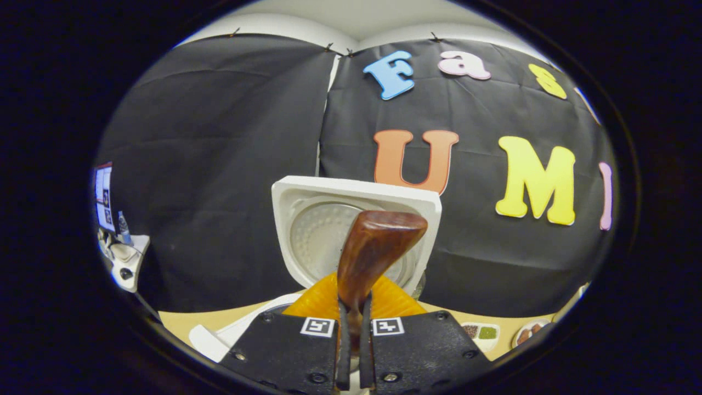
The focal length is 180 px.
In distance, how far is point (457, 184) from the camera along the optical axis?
0.503 m

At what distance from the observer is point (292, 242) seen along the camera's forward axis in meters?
0.251

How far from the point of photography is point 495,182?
16.75 inches

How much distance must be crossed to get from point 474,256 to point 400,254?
0.561m

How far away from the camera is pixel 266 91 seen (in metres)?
0.564

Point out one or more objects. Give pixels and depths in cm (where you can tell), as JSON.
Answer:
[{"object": "raised lid", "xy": [346, 223]}, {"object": "wooden spoon", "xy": [373, 249], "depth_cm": 7.2}]

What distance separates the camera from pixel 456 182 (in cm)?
50.7

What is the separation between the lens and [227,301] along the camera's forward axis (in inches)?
22.88

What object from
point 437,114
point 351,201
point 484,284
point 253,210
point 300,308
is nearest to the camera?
point 300,308

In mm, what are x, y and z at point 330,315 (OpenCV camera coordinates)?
(-11, 70, 76)

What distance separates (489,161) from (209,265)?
1.183 m

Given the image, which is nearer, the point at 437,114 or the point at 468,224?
the point at 468,224

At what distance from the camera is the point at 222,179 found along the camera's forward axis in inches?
21.60

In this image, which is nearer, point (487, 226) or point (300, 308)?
point (300, 308)

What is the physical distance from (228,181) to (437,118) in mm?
846

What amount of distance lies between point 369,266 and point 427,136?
62.9cm

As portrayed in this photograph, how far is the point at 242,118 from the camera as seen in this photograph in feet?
1.769

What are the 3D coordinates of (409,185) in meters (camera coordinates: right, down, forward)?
(0.207, -0.063, 0.600)
